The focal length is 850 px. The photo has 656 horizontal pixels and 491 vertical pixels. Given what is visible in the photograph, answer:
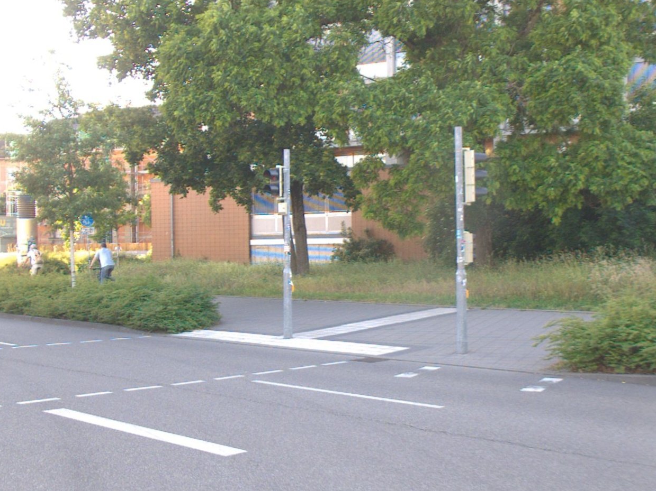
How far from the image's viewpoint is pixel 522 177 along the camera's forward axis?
22687 mm

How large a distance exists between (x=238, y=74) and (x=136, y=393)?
13012mm

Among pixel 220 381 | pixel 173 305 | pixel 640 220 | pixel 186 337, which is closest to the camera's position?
pixel 220 381

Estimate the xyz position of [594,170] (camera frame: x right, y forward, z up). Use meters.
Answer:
(7.00, 22.51, 1.89)

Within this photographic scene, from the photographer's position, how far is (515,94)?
87.2ft

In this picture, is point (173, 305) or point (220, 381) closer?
point (220, 381)

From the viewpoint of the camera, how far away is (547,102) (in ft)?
72.3

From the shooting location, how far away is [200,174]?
29734 millimetres

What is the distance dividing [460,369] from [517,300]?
8.43 meters

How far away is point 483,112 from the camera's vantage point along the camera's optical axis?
2158 cm

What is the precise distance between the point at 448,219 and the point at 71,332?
19246 millimetres

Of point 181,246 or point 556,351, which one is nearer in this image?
point 556,351

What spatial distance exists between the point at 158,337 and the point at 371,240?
72.0 ft

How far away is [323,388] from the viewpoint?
10.5m

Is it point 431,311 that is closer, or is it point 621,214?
point 431,311

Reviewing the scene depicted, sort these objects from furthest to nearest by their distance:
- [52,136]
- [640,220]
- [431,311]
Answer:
[640,220], [52,136], [431,311]

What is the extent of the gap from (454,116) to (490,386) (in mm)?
12026

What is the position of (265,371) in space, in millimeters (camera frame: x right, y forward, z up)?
(-892, 12154, -1709)

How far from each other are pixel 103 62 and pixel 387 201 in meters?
11.1

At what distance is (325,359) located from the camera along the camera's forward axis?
13593mm

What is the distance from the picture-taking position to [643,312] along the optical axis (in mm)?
11314

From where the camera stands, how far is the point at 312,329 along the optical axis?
18.0 m

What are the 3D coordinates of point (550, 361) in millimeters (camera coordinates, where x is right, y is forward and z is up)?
(3273, 12576, -1630)
